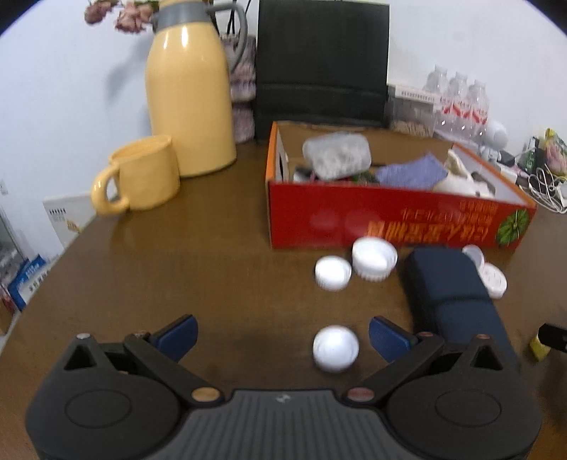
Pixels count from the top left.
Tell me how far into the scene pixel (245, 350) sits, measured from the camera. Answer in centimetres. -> Approximately 17.0 centimetres
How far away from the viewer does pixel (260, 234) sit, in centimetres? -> Approximately 26.8 centimetres
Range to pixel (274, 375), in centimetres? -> Approximately 15.6 centimetres
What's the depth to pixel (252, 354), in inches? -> Approximately 6.6 inches
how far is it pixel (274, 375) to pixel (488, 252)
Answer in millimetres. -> Approximately 276 millimetres
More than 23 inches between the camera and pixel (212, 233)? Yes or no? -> No
